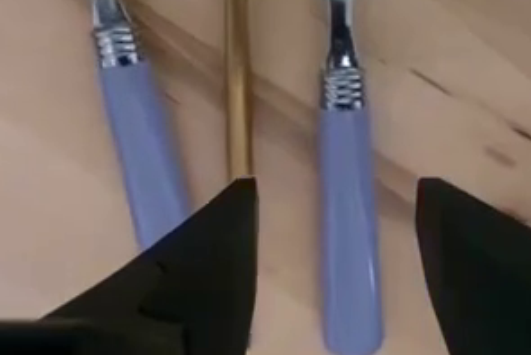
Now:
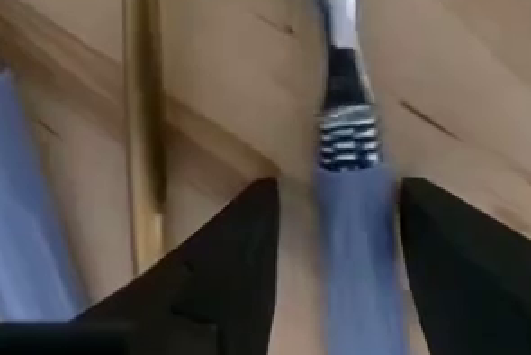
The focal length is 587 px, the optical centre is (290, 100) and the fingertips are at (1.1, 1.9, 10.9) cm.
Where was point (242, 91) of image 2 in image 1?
[299, 66]
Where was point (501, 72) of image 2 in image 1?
[481, 47]
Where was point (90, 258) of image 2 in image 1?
[197, 188]
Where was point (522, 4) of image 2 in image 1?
out of view
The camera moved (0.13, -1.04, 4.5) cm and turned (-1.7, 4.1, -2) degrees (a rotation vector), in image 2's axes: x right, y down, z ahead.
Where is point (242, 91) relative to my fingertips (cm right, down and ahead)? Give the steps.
Same point in image 1: (299, 66)
Lens distortion: small
Corrected for the turn = (299, 66) rotated by (1.7, -4.1, 2) degrees = (258, 48)
Parallax in y = 48 - 91 = -43 px
Pixels from centre = 48 - 100 = -52 px
Depth = (focal length × move down - pixels from centre × move ahead) / parallax = (587 × (-1.04) - (-52) × 4.5) / (-43) = (-610.48 - (-234)) / (-43) = -376.48 / (-43) = 8.8 cm
Right of the camera = (x - centre x) × depth / focal length = (242 - 290) × 8.8 / 587 = -0.7 cm
Down from the camera = (y - centre y) × depth / focal length = (91 - 100) × 8.8 / 587 = -0.1 cm
Offset = (right, down, depth) - fingertips = (-0.7, -0.1, 8.8) - (1.1, 1.9, 10.9) = (-1.8, -2.0, -2.1) cm
Between the fingers? no
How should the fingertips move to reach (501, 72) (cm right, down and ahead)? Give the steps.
Same point in image 1: (481, 47)
Lens distortion: small
Corrected for the turn = (481, 47) rotated by (1.7, -4.1, 2) degrees = (438, 37)
Parallax in x = 438 - 501 = -63 px
Pixels from centre = 438 - 290 = 148 px
Depth = (focal length × move right - pixels from centre × move ahead) / parallax = (587 × 0.13 - 148 × 4.5) / (-63) = (76.31 - 666) / (-63) = -589.69 / (-63) = 9.4 cm
Right of the camera = (x - centre x) × depth / focal length = (501 - 290) × 9.4 / 587 = 3.4 cm
Down from the camera = (y - centre y) × depth / focal length = (72 - 100) × 9.4 / 587 = -0.4 cm
Offset = (right, down, depth) - fingertips = (3.4, -0.4, 9.4) - (1.1, 1.9, 10.9) = (2.3, -2.3, -1.5) cm
Between the fingers? no
